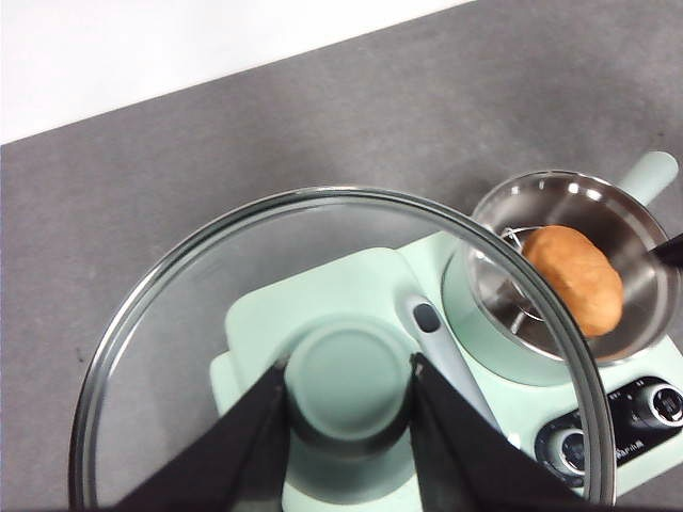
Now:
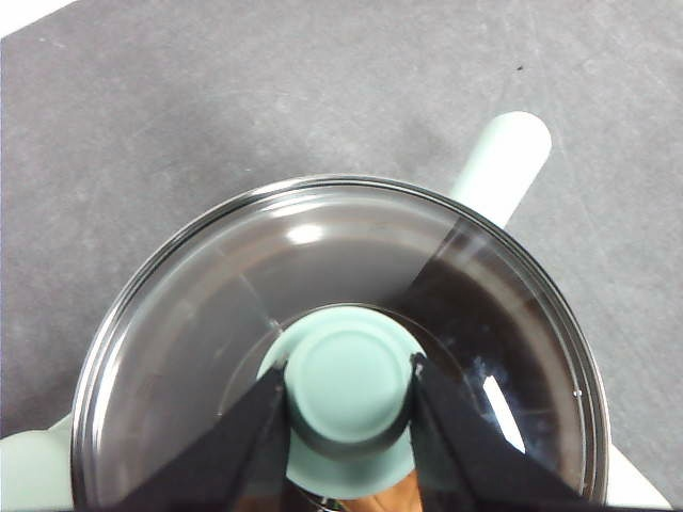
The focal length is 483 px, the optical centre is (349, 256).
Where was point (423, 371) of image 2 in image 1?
on the gripper
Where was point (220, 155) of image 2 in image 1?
[457, 142]
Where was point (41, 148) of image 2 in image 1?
[353, 115]
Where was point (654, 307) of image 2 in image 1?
out of view
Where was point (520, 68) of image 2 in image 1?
[660, 133]
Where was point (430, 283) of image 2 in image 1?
[606, 218]
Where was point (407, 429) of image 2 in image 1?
moved
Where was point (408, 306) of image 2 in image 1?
[592, 227]
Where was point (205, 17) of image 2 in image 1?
[459, 57]
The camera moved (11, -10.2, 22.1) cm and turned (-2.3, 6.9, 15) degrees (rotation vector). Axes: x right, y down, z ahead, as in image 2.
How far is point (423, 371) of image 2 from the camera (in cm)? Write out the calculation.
In image 1: it moves with the camera, so can't triangulate
Estimated depth ≈ 10.9 cm
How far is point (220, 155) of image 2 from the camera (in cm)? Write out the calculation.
In image 1: (457, 142)
Lens distortion: small
With the camera's turn undone = (457, 142) rotated by (2.3, -6.9, -15) degrees = (363, 107)
Shift in x = 363 - 220 = 143 px
Pixels from centre = 363 - 349 = 14 px
Depth = (focal length * move right - pixels from centre * move ahead) / shift = (483 * 11 - 14 * 22.1) / 143 = (5313 - 309.4) / 143 = 5003.6 / 143 = 35.0 cm
